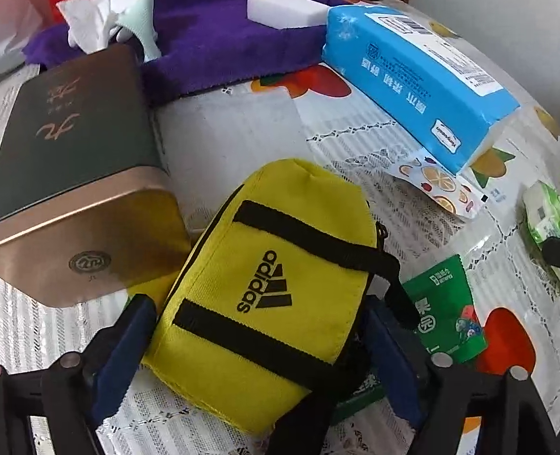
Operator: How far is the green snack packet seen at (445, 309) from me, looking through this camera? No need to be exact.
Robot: roughly 0.13 meters
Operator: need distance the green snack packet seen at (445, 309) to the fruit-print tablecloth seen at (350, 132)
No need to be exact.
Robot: roughly 0.13 meters
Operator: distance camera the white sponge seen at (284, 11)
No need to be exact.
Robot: roughly 0.25 meters
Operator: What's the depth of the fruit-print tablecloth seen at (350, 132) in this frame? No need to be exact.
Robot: roughly 0.20 meters
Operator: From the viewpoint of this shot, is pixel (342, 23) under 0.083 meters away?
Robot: no
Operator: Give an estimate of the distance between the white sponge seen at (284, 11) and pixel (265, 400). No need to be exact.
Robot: roughly 0.32 meters
